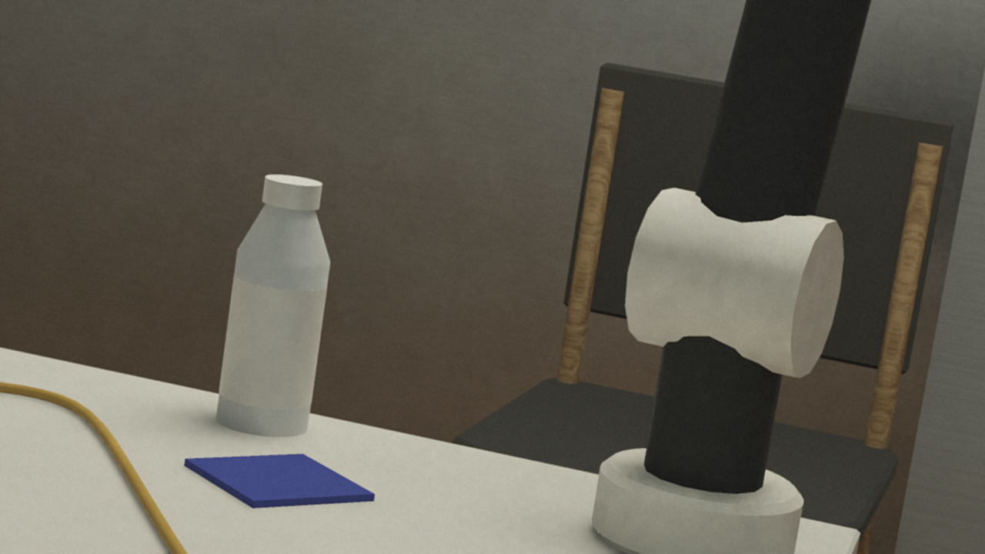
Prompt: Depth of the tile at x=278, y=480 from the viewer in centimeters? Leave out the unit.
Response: 105.7

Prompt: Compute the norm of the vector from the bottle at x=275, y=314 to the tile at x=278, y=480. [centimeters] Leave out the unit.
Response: 11.2

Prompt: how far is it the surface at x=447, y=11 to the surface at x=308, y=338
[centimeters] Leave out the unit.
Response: 249.3

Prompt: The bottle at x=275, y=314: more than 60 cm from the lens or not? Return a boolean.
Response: True

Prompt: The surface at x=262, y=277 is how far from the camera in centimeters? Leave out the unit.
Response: 113.4

